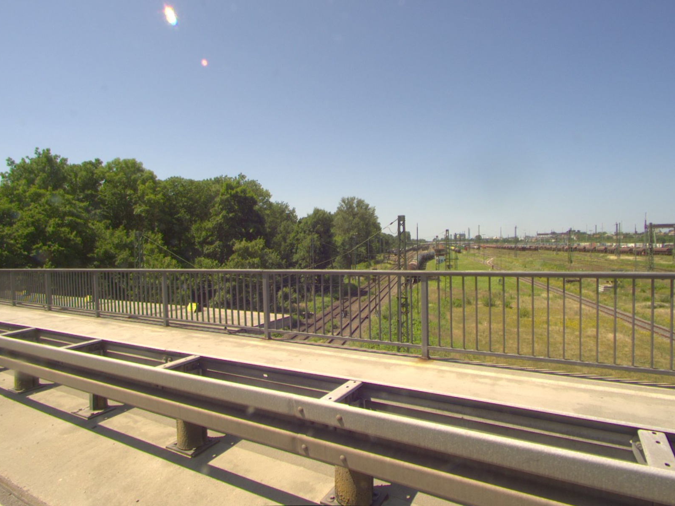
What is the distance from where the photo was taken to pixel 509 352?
36910mm

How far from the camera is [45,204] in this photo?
1733 inches

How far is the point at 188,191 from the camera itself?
235ft

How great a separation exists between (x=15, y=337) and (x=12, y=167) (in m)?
67.1

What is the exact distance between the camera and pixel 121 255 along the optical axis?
46.1 m

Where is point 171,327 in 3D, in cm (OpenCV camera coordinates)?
(-294, 125, 712)

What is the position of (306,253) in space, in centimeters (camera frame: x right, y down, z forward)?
(-583, 3, 7717)

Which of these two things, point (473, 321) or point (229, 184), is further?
point (229, 184)

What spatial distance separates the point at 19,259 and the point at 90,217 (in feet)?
50.5

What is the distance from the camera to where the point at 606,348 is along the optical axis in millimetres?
37473

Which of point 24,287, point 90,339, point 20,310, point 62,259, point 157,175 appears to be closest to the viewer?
point 90,339

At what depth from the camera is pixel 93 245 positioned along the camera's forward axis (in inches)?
1874

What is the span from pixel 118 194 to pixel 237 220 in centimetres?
1823

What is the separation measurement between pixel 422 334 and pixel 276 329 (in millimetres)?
34687

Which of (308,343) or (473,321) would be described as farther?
(473,321)

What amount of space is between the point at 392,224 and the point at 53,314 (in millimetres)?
17714

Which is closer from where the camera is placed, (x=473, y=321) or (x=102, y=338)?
(x=102, y=338)

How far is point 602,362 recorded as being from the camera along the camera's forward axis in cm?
3356

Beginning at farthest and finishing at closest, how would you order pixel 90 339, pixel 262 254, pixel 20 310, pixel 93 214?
pixel 93 214 > pixel 262 254 > pixel 20 310 > pixel 90 339

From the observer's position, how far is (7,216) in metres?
40.9

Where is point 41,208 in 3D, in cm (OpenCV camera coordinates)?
(-3122, -454, 4193)

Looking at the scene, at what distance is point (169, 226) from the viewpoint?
72424 millimetres

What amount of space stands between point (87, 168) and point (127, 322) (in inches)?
2512
